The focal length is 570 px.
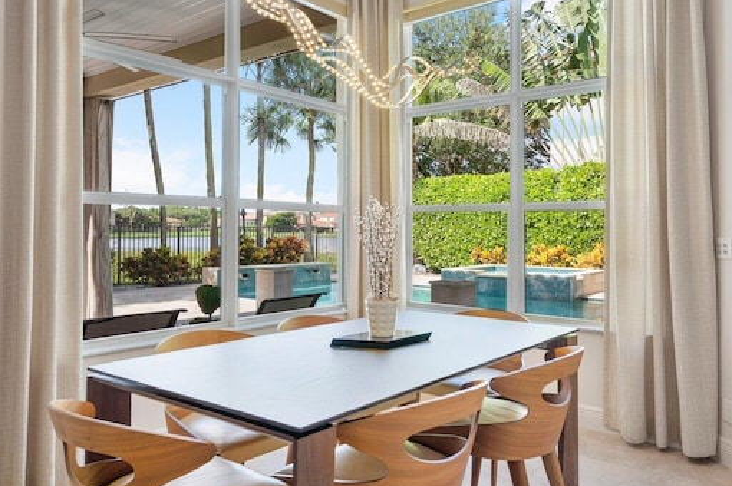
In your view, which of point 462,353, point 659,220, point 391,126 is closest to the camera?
point 462,353

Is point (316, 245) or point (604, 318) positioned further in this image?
point (316, 245)

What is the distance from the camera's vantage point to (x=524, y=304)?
405 cm

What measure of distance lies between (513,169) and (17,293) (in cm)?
309

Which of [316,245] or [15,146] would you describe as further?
[316,245]

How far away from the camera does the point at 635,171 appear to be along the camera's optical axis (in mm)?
3310

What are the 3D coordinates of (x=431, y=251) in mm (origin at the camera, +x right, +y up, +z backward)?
(529, -68, -4566)

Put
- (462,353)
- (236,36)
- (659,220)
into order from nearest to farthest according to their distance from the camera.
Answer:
1. (462,353)
2. (659,220)
3. (236,36)

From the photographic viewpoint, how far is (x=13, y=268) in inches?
105

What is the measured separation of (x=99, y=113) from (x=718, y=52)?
3.37m

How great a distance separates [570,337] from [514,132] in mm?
1855

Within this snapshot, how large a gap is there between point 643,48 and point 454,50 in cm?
152

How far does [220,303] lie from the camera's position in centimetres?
380

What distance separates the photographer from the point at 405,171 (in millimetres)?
4655

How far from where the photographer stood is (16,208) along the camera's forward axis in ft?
8.70

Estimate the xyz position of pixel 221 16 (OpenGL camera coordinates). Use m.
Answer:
(-0.95, 1.50, -3.78)

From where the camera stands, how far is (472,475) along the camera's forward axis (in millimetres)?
2628

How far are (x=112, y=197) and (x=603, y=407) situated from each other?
316 centimetres

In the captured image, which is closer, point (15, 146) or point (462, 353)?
point (462, 353)

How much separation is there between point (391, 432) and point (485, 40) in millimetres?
3519

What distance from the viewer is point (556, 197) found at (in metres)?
3.89

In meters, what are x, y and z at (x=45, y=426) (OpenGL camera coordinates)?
(-1.48, -0.85, -2.70)

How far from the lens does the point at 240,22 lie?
385cm
